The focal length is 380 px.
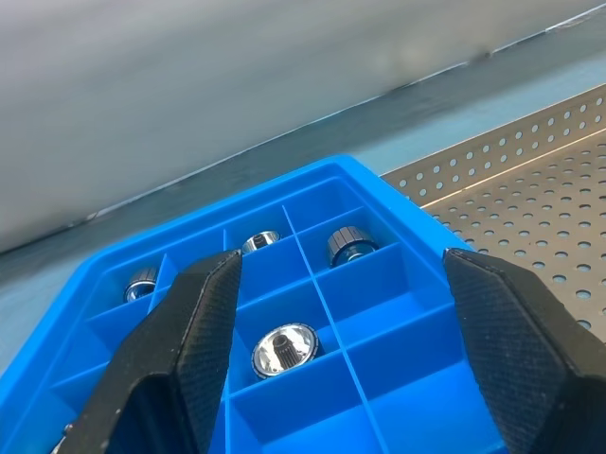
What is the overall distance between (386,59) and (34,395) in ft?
1.991

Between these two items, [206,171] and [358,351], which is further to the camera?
[206,171]

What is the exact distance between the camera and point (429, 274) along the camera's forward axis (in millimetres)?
169

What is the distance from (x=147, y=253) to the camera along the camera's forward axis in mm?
292

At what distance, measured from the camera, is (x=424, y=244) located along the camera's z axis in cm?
16.4

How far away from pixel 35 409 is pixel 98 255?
5.19 inches

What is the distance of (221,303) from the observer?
0.270ft

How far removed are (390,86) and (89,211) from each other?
526 mm

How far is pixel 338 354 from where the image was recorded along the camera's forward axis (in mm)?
150

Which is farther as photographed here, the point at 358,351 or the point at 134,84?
the point at 134,84

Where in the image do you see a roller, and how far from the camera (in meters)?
(285, 349), 0.173 meters

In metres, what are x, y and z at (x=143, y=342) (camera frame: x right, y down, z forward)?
(-0.027, 0.020, 0.063)

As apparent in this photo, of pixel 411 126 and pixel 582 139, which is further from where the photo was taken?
pixel 411 126

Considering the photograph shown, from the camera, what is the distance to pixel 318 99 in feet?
1.959

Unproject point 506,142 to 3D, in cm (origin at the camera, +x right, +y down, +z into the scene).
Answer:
(16.4, -6.9, 29.8)

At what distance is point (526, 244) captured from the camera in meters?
0.226

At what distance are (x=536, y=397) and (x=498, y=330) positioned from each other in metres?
0.014

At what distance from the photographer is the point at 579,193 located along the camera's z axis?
25.2cm
